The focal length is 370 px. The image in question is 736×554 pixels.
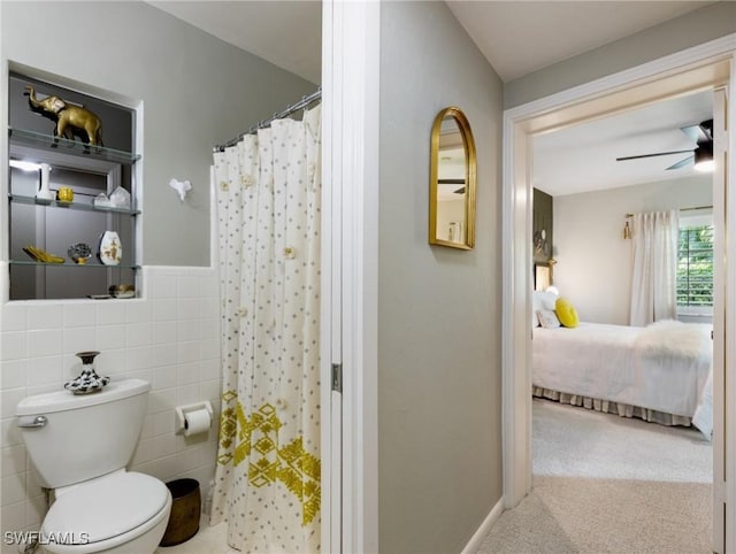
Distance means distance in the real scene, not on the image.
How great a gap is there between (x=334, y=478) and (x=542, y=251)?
17.8 ft

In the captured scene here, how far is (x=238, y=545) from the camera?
1.68m

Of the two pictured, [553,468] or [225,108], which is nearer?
[225,108]

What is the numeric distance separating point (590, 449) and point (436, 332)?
2.19 meters

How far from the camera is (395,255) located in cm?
121

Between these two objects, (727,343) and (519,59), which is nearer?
(727,343)

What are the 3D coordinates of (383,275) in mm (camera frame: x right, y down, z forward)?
(49, -5, 1159)

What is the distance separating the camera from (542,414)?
345 centimetres

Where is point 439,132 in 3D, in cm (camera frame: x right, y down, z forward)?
(28, -55, 141)

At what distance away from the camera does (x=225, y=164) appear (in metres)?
1.96

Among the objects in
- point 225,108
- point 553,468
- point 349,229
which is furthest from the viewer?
point 553,468

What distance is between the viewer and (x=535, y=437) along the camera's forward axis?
2.95 meters

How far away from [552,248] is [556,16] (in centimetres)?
507

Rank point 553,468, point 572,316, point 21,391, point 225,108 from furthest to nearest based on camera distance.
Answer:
point 572,316 > point 553,468 > point 225,108 > point 21,391

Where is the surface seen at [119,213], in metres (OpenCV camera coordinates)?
(-1.20, -0.31, 1.78)

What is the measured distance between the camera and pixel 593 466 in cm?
251

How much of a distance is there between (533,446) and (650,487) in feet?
2.36

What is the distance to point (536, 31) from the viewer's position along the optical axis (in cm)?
167

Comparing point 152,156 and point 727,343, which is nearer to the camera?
point 727,343

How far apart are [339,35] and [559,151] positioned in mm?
3557

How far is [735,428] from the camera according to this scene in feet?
4.76

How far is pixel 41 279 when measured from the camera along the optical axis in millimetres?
1668

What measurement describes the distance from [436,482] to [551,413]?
8.48 ft
